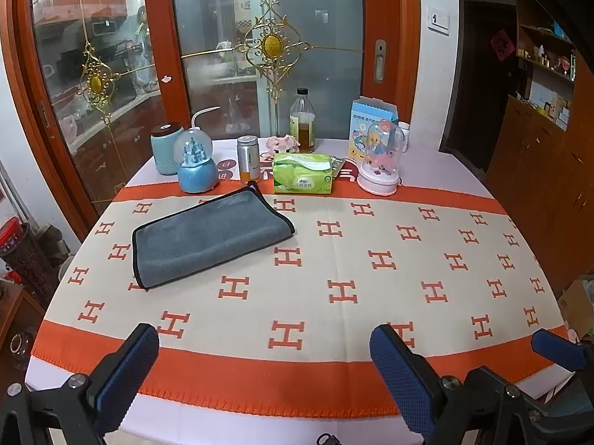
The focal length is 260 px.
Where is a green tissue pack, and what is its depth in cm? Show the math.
Position in the image: (297, 173)
Edges: (272, 173), (331, 174)
Size in pixels = √((331 - 272)² + (174 - 173)²) = 59 px
Actual size ≈ 13.1 cm
Depth = focal length · actual size / size in pixels = 260 · 13.1 / 59 = 57.7 cm
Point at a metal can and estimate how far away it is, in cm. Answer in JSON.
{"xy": [247, 144], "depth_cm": 56.3}
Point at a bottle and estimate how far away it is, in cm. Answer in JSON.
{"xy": [301, 115], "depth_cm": 65.7}
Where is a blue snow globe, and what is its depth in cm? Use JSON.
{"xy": [196, 173], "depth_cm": 57.4}
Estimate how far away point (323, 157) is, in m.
0.582
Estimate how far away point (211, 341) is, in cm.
35.4
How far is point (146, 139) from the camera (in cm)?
93.3
